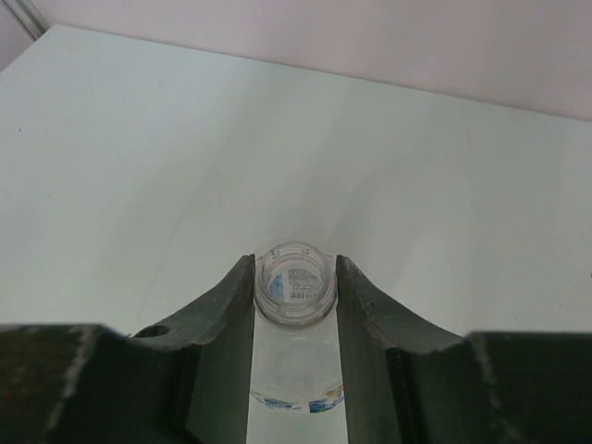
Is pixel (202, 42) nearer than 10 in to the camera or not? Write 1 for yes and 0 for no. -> 0
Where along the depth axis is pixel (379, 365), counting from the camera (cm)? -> Approximately 6.6 cm.
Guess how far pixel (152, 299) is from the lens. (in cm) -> It's about 34.2 cm away.
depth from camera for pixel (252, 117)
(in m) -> 0.444 m, roughly.
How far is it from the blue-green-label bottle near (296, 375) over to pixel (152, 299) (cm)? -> Straight line: 22.6 cm.
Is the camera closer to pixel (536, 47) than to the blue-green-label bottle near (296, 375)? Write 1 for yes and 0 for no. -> 0
